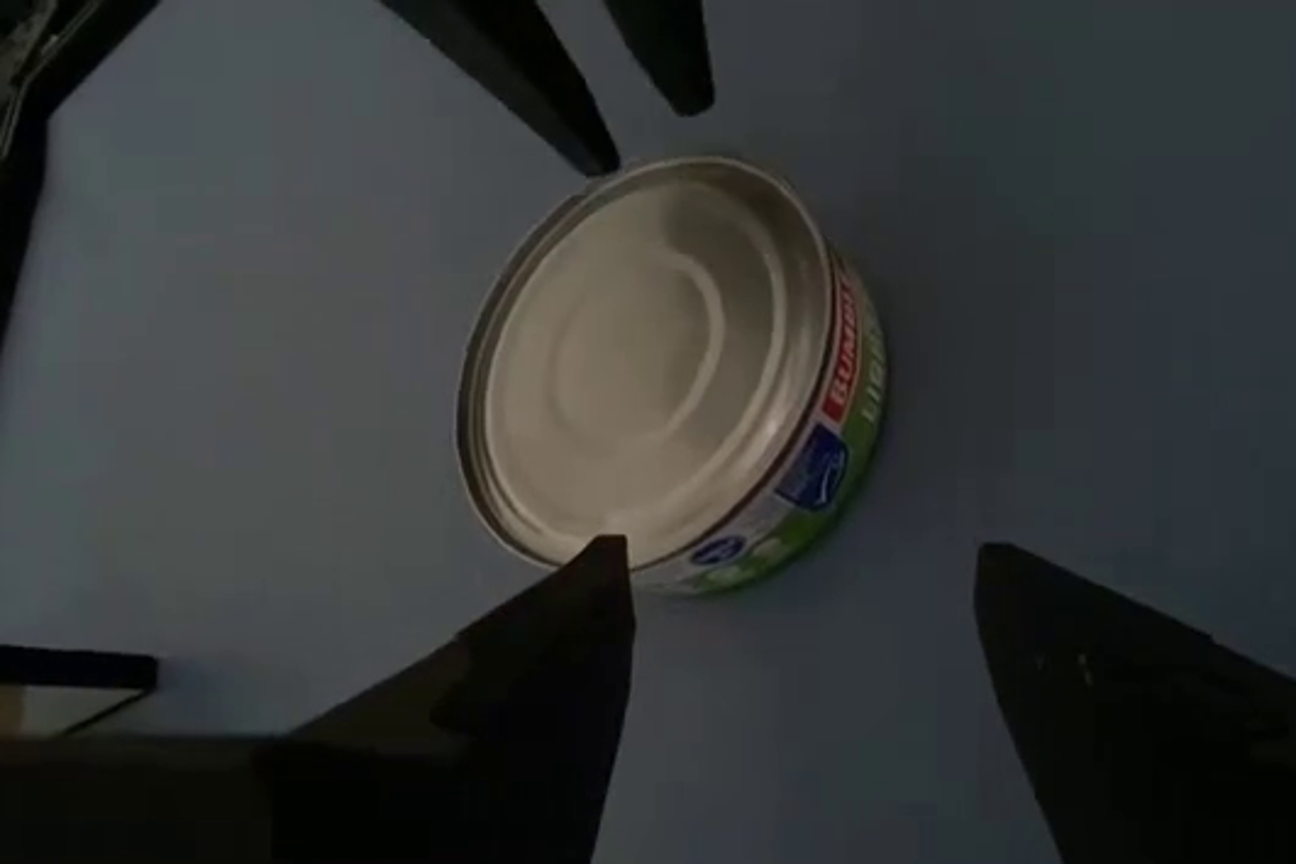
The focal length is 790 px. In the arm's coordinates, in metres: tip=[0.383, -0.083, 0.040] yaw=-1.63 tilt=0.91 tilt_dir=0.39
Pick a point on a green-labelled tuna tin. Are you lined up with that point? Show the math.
Green-labelled tuna tin: pixel (674, 379)
Where the gripper would land if lowered vertically: (912, 636)
Offset right in the image: about -0.025 m
Offset up in the image: about 0.039 m
Image right, in the arm's axes = (cos(yaw), sin(yaw)) = (cos(-1.63), sin(-1.63)) = (-0.059, -0.998)
Image up, in the arm's axes = (-sin(yaw), cos(yaw)) = (0.998, -0.059)
Move = offset right * image right + offset up * image up = -0.025 * (-0.059, -0.998) + 0.039 * (0.998, -0.059) = (0.040, 0.023) m
New position = tip + move = (0.383, -0.083) + (0.040, 0.023) = (0.423, -0.060) m
Distance to move = sqrt(0.040^2 + 0.023^2) = 0.046 m
Lined up (within 0.02 m)? 0.046 >= 0.02, so no
